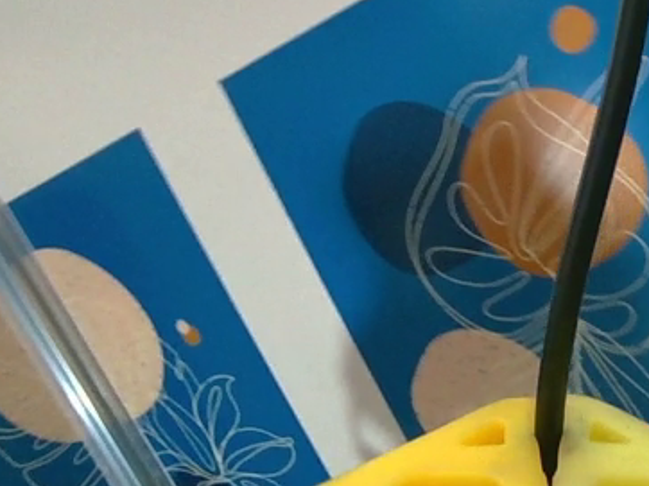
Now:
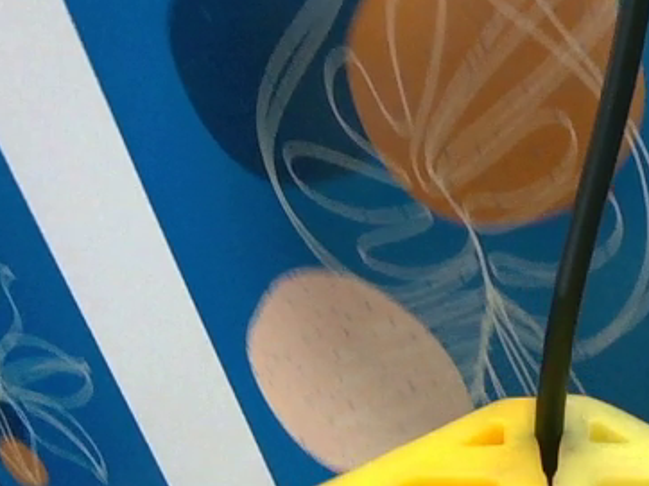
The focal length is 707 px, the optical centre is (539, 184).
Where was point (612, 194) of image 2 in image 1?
[641, 240]
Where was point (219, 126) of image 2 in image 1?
[380, 244]
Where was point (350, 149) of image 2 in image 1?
[470, 243]
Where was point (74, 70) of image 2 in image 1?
[278, 225]
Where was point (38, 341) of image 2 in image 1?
[253, 429]
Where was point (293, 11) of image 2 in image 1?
[423, 163]
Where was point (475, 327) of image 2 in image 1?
[569, 347]
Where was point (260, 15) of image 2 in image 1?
[403, 169]
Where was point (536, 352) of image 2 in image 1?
[613, 356]
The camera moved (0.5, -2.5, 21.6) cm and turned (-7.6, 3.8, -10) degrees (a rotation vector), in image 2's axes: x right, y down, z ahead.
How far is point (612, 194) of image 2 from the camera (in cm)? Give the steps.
Same point in image 1: (641, 240)
Lens distortion: small
Corrected for the turn = (641, 240) rotated by (7.6, -3.8, 10) degrees = (590, 159)
Shift in y = 159 − 194 = -35 px
Pixels from centre = 159 − 184 = -25 px
Depth = (focal length × move down − pixels from centre × move ahead) / shift = (707 × (-2.5) − (-25) × 21.6) / (-35) = (-1767.5 − (-540)) / (-35) = -1227.5 / (-35) = 35.1 cm
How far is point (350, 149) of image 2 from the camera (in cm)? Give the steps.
Same point in image 1: (470, 243)
Lens distortion: small
Corrected for the turn = (470, 243) rotated by (7.6, -3.8, 10) degrees = (421, 133)
Shift in x = 421 − 350 = 71 px
Pixels from centre = 421 − 539 = -118 px
Depth = (focal length × move right − pixels from centre × move ahead) / shift = (707 × 0.5 − (-118) × 21.6) / 71 = (353.5 − (-2548.8)) / 71 = 2902.3 / 71 = 40.9 cm
